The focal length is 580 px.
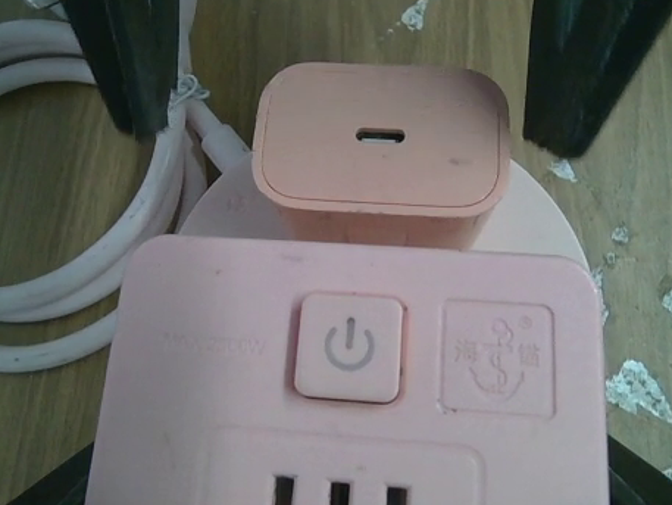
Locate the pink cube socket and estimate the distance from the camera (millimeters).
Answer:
(349,402), 66 millimeters

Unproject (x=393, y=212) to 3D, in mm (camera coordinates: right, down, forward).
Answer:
(9, -6, 92)

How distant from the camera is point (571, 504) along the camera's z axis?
0.203 feet

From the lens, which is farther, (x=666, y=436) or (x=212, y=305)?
(x=666, y=436)

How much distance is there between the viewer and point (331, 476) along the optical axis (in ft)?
0.21

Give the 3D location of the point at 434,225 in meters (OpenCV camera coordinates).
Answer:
(0.016, -0.004, 0.095)

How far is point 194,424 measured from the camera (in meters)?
0.07

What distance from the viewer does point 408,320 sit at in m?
0.07

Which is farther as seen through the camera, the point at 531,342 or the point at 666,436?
the point at 666,436

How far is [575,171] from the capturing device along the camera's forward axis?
0.565 ft

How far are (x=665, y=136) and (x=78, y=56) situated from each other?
18.7 cm

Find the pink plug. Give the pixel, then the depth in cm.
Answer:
(381, 158), 9.4 cm

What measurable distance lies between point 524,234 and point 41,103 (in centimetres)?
15.4

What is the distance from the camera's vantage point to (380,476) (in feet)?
0.21

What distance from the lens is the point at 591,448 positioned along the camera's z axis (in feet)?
0.21

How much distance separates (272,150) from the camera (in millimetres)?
96

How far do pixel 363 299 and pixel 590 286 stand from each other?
0.03 metres

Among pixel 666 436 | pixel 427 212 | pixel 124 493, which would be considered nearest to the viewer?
pixel 124 493
